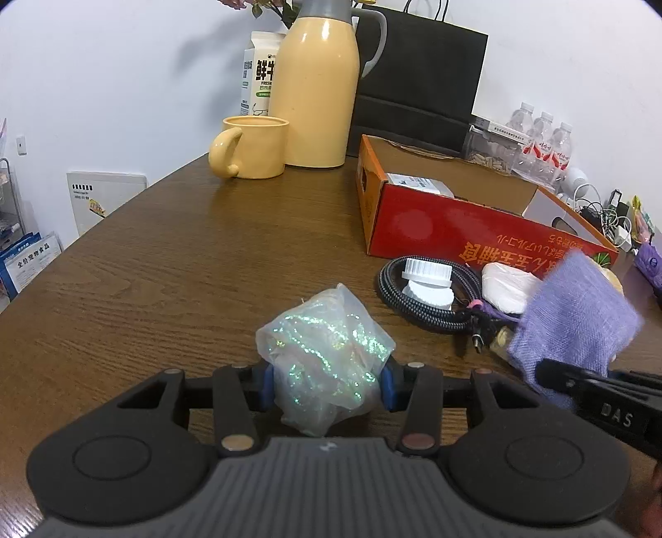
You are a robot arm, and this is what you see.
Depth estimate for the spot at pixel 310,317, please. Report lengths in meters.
The spot at pixel 310,317 sits about 0.117 meters away.
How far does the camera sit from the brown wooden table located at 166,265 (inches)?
I'd estimate 8.7 inches.
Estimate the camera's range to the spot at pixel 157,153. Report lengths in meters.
0.721 meters or so.
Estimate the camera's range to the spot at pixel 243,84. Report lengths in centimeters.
The camera is 48.5 centimeters from the spot at pixel 243,84.
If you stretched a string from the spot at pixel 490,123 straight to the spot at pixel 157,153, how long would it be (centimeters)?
Estimated: 82.0 centimeters.
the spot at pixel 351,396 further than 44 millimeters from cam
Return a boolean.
true
